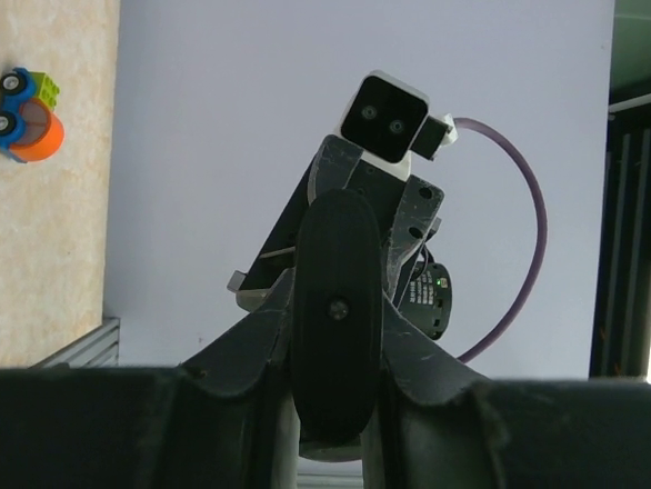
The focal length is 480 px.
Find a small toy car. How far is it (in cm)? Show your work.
Position in the image: (24, 127)
Opposite edges: (18, 161), (41, 72)
Apparent size = sqrt((41 - 18)**2 + (161 - 72)**2) = 92 px
True size ~ 10.3 cm
Distance from the camera = focal length * true size / apparent size = 480 * 10.3 / 92 = 53.7 cm
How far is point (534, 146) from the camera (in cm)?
94.2
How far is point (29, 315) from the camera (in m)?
0.605
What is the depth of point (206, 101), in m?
0.900
